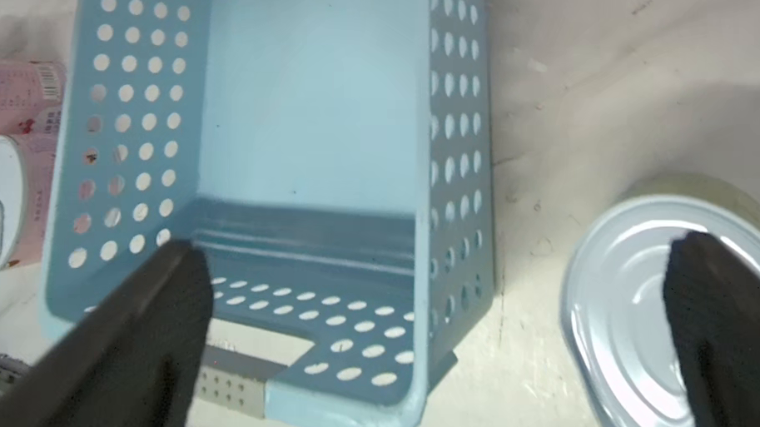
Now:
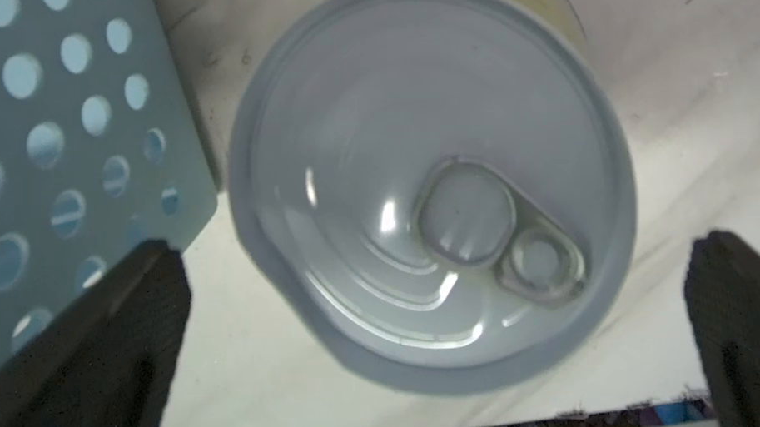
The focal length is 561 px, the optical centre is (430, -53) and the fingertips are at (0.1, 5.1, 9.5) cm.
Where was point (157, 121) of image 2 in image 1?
[480, 226]
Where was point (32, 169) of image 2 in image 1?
[441, 228]
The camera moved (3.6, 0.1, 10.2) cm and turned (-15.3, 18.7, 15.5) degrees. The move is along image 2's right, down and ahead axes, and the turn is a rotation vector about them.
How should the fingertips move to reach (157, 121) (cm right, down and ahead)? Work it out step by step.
Match in image 1: (480, 226)
Lens distortion: small
With the camera's turn undone = (480, 226) rotated by (15.3, -18.7, -15.5) degrees = (348, 62)
Disparity in x = 348 - 157 = 191 px
Pixels from centre = 348 - 430 = -82 px
Depth = (focal length * move right - pixels from centre * move ahead) / disparity = (561 * 3.6 - (-82) * 10.2) / 191 = (2019.6 - (-836.4)) / 191 = 2856 / 191 = 15.0 cm
Right of the camera: about -7.3 cm
Down from the camera: about 4.4 cm
From the fingertips = (right, down, depth) - fingertips = (-7.3, 4.4, 15.0) - (0.1, 5.1, 9.5) = (-7.4, -0.7, 5.5) cm
Between the fingers? no
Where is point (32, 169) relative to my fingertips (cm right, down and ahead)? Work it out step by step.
Match in image 1: (441, 228)
Lens distortion: small
With the camera's turn undone = (441, 228) rotated by (15.3, -18.7, -15.5) degrees = (313, 77)
Disparity in x = 313 - 32 = 281 px
Pixels from centre = 313 - 430 = -117 px
Depth = (focal length * move right - pixels from centre * move ahead) / disparity = (561 * 3.6 - (-117) * 10.2) / 281 = (2019.6 - (-1193.4)) / 281 = 3213 / 281 = 11.4 cm
Right of the camera: about -8.1 cm
Down from the camera: about 4.2 cm
From the fingertips = (right, down, depth) - fingertips = (-8.1, 4.2, 11.4) - (0.1, 5.1, 9.5) = (-8.2, -0.9, 1.9) cm
Between the fingers? no
